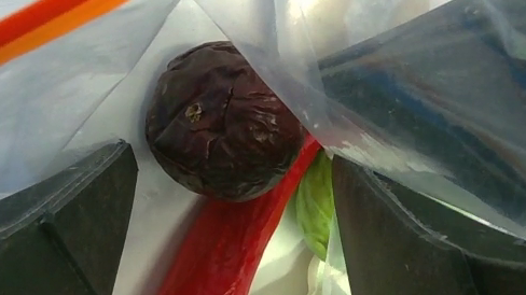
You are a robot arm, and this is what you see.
So how far away from us is the dark purple wrinkled ball at column 222, row 135 in this picture?

Around 14.3 cm.

Estimate how far from the lens the zipper strips at column 53, row 16 is.

Around 13.2 cm.

Please determine how far apart the red chilli at column 213, row 268 and the dark purple wrinkled ball at column 222, row 135 are.

Around 5.7 cm.

Find the true width of the dark purple wrinkled ball at column 222, row 135.

Around 5.1 cm.

